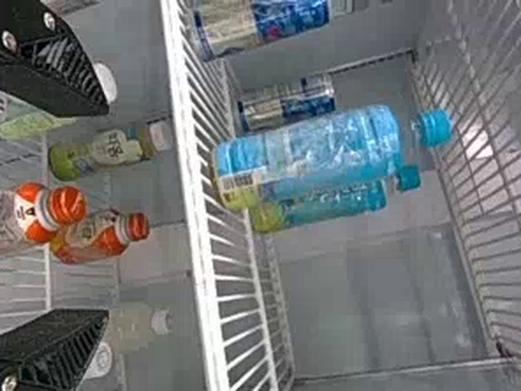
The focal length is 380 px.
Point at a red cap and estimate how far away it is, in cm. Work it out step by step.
Pixel: (67, 205)
Endpoints: (67, 187), (67, 224)
Size in the image = 224 - 187 = 37 px
True size ≈ 3.7 cm
Depth = focal length × true size / size in the image = 380 × 3.7 / 37 = 38.0 cm
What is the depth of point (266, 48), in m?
0.549
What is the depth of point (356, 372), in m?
0.546
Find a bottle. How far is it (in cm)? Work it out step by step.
Pixel: (2, 221)
Endpoints: (9, 190), (23, 248)
Size in the image = √((23 - 9)² + (248 - 190)²) = 60 px
True size ≈ 6.0 cm
Depth = focal length × true size / size in the image = 380 × 6.0 / 60 = 38.0 cm
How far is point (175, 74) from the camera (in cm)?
31.5
